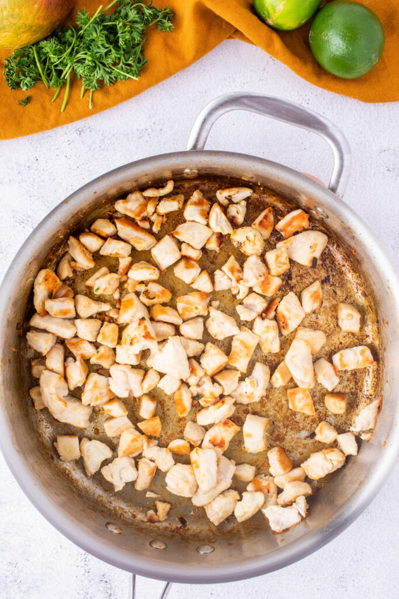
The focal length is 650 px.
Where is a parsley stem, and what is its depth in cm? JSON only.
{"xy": [40, 68], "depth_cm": 47.0}
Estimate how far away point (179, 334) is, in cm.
49.1
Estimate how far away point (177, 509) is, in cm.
50.2
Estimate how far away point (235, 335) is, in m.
0.486
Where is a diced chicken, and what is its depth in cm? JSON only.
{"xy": [305, 247], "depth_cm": 48.5}
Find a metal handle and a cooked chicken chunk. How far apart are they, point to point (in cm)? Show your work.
Metal handle: pixel (277, 114), depth ≈ 44.3 cm
Cooked chicken chunk: pixel (243, 348), depth ≈ 48.2 cm
Gap across the image ≈ 16.5 cm
Depth gap = 48.2 − 44.3 = 3.9 cm
Distance = √(gap across the image² + depth gap²) = √(16.5² + 3.9²) = 17.0 cm
